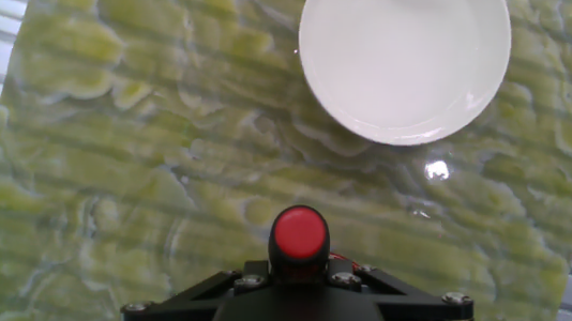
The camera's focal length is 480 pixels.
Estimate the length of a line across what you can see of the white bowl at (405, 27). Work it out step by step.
Real size ≈ 18.2 cm
Opposite edges: (300, 45), (510, 45)
Apparent size = 510 - 300 = 210 px
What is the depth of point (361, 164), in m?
0.493
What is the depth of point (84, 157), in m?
0.466
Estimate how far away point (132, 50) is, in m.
0.467
